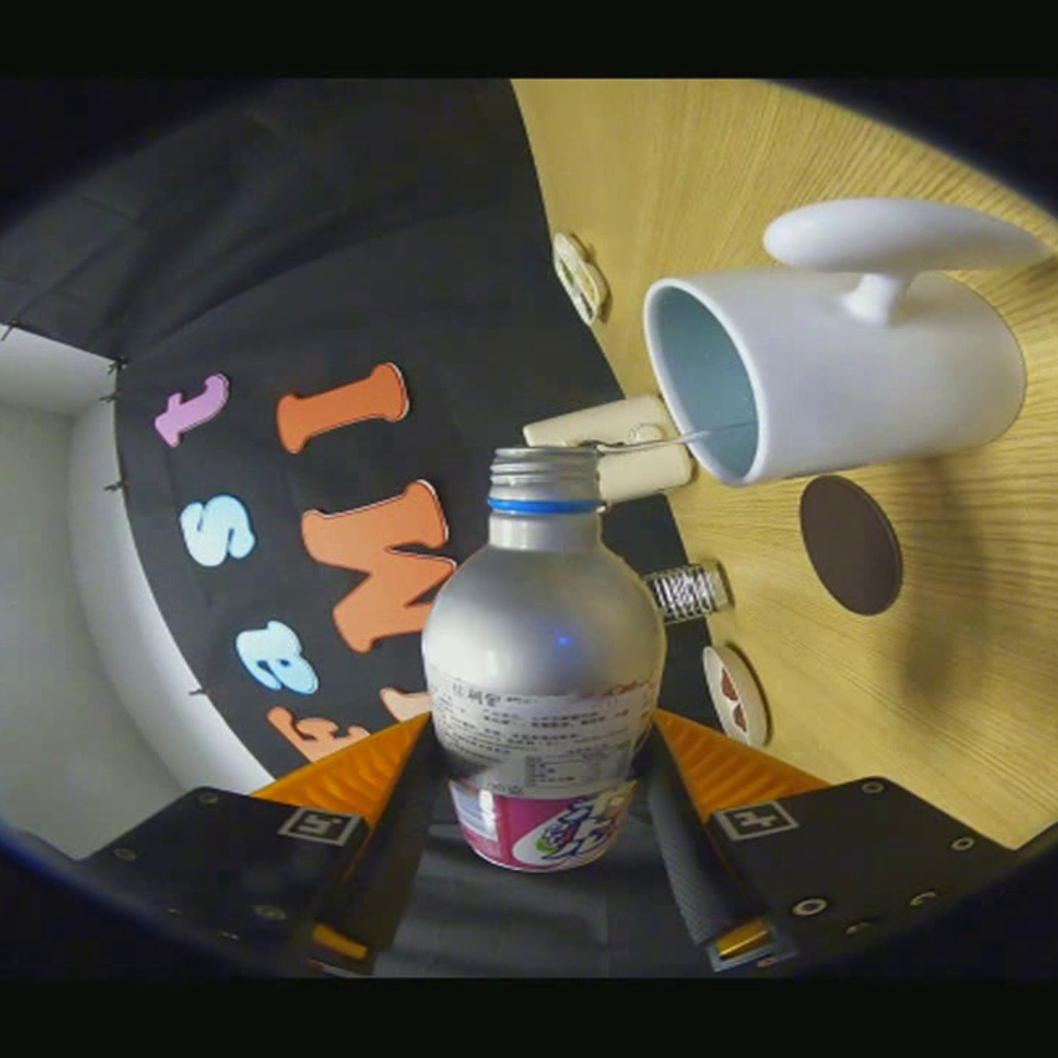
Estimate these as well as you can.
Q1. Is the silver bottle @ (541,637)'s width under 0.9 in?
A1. no

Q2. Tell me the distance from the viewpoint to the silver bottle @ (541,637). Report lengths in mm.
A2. 99 mm

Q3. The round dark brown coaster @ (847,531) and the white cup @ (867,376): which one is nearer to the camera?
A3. the white cup

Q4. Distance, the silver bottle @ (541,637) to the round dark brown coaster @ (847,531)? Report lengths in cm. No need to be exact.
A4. 21 cm

